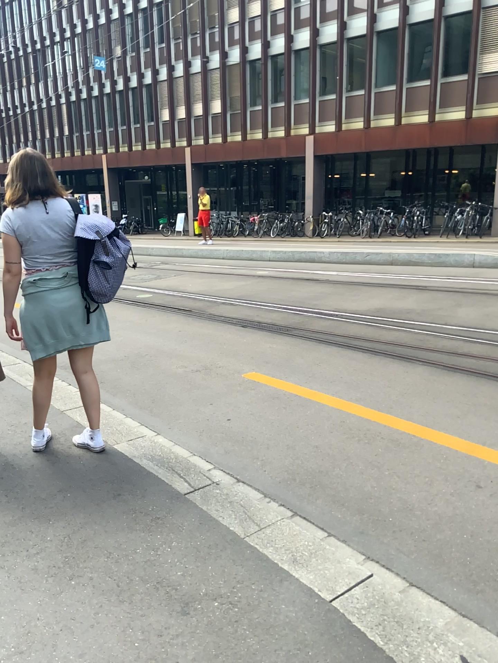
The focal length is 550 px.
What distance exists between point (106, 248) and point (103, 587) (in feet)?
5.37

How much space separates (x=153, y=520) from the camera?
2471 mm

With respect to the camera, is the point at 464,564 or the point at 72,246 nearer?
the point at 464,564

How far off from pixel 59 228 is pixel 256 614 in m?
2.10

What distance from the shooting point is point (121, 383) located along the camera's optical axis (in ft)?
15.4

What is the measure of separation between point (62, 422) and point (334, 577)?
2305 mm

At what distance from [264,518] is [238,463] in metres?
0.71

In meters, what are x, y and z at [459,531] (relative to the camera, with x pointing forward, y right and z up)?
(2.48, 0.95, -0.93)

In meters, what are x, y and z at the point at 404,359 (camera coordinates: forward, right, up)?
(4.91, 1.39, -0.32)

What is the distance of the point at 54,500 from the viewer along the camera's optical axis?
2.68 m

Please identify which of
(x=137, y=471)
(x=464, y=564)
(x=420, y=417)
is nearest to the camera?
(x=464, y=564)

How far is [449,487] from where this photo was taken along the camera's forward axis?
9.34 feet

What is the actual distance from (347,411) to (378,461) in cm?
74

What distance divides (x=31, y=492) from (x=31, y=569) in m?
0.65

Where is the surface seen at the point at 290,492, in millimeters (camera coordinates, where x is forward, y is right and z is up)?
(2863, 221, -873)

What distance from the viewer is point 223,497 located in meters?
2.66

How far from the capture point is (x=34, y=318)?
117 inches

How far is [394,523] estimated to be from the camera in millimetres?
2547

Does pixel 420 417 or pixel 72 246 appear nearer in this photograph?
pixel 72 246

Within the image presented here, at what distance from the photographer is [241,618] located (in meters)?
1.87

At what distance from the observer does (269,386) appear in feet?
14.6

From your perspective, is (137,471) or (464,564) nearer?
(464,564)

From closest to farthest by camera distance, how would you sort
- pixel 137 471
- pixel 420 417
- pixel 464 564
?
pixel 464 564
pixel 137 471
pixel 420 417
